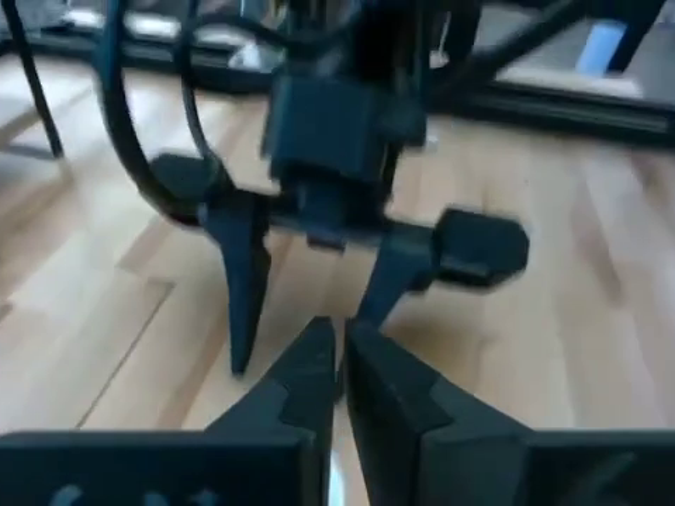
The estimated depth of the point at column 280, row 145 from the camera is 17.6cm.
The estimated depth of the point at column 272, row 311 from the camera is 25.8cm.
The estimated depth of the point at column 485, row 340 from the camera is 25.8cm.
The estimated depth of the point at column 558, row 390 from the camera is 23.8cm.
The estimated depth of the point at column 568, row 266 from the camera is 31.1cm.
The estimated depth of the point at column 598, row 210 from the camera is 36.2cm.
